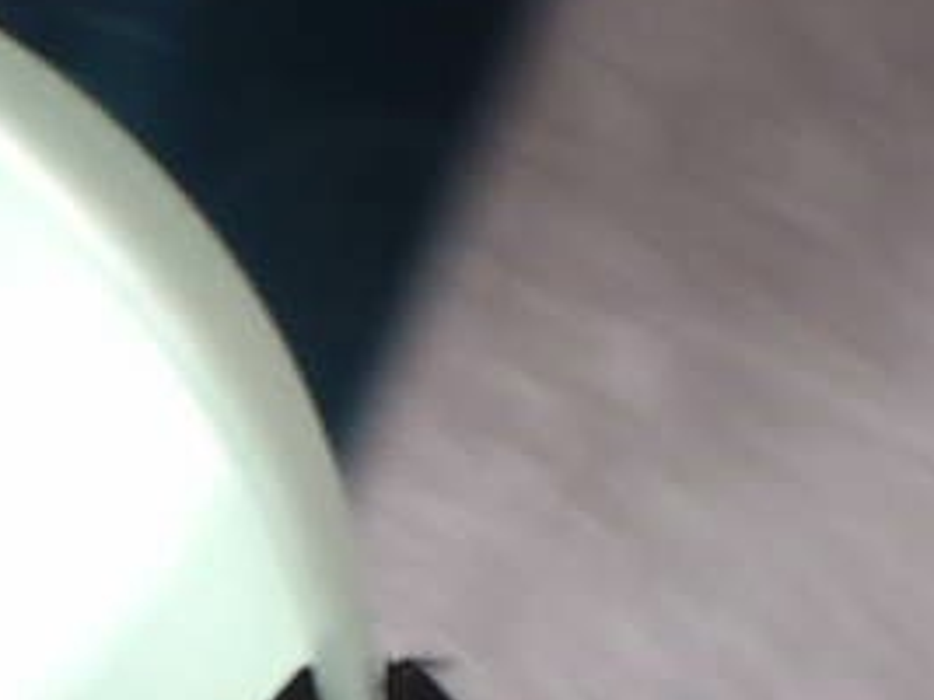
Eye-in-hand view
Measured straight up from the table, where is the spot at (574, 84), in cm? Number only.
0.0
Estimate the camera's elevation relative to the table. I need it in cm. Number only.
27.2
